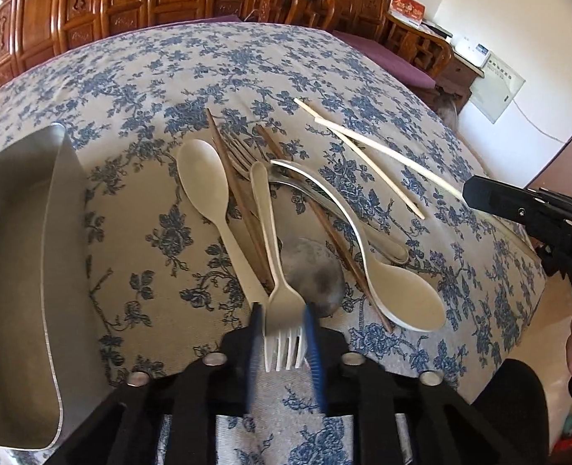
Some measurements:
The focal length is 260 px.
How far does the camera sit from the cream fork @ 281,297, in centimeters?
Close to 13.1 centimeters.
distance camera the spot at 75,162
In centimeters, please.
13.7 centimeters.
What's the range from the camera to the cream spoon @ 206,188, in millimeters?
I'd say 170 millimeters.
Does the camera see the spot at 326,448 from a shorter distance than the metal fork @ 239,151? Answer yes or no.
yes
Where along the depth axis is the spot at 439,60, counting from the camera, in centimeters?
Around 87.9 centimeters.
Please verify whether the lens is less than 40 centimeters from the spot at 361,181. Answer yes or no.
yes
